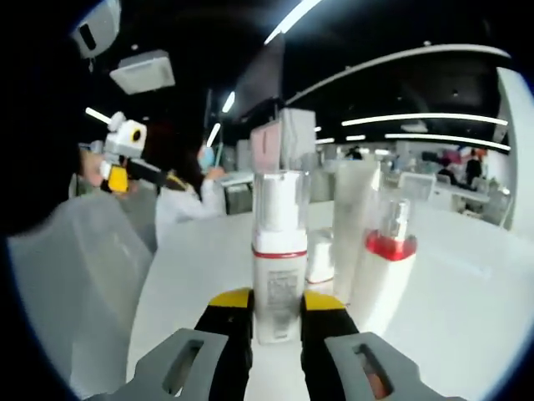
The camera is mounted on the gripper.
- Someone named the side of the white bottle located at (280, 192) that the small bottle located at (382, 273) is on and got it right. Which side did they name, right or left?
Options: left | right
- right
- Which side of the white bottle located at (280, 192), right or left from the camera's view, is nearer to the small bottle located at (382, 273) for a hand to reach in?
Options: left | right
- right
